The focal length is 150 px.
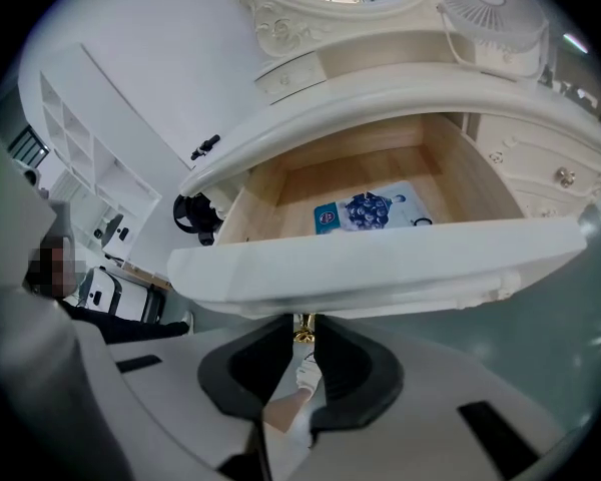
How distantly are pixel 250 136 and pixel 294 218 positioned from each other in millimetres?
139

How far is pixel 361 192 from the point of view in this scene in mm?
214

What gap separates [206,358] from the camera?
0.048 m

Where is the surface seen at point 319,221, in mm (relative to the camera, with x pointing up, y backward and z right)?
(28, -224, 28)

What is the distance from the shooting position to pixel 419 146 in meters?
0.212

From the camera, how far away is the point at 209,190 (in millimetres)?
280

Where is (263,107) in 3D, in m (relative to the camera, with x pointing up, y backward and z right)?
(0.477, -0.441, -0.135)

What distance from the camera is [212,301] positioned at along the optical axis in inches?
4.15

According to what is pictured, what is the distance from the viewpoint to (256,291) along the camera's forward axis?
98 millimetres

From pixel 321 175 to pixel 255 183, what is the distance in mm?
123

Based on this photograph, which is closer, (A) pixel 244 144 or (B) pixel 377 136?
(A) pixel 244 144

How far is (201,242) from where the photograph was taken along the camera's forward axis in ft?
2.023

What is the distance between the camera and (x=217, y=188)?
0.910 ft

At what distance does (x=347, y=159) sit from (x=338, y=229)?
168mm

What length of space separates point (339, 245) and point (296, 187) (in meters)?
0.231

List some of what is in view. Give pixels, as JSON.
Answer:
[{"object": "small gold knob", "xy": [303, 331]}]

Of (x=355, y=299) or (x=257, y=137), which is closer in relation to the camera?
(x=355, y=299)

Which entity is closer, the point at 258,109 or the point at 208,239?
the point at 258,109
